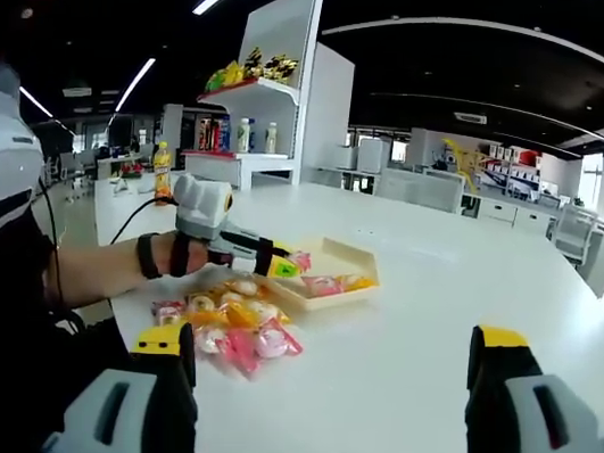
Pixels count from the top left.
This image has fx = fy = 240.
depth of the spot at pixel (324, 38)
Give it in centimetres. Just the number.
281.6
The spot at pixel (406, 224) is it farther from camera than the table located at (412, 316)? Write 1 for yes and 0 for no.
1
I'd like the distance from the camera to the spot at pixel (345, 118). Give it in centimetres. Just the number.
343.1
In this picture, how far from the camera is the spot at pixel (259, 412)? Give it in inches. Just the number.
6.4
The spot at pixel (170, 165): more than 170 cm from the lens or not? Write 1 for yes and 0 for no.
0
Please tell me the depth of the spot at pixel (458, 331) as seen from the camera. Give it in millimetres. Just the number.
255
